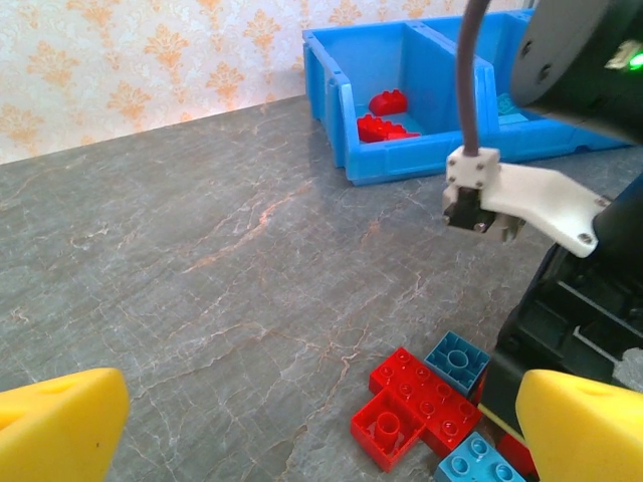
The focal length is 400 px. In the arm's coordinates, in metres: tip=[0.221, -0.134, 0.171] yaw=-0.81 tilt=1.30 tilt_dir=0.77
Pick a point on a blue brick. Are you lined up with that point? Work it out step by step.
Blue brick: at (456, 360)
Where the gripper would land if lowered vertically: below the image
Offset right in the image ≈ 0.086 m
Offset up in the image ≈ 0.099 m
Image right, in the arm's axes = (cos(yaw), sin(yaw)) = (cos(-0.81), sin(-0.81)) = (0.689, -0.724)
Image up, in the arm's axes = (-sin(yaw), cos(yaw)) = (0.724, 0.689)
Move = offset right × image right + offset up × image up = 0.086 × (0.689, -0.724) + 0.099 × (0.724, 0.689) = (0.131, 0.006) m
New position = tip + move = (0.221, -0.134) + (0.131, 0.006) = (0.352, -0.128) m
Length of the move = √(0.131² + 0.006²) = 0.131 m
Lined up (within 0.02 m)? 0.131 ≥ 0.02, so no
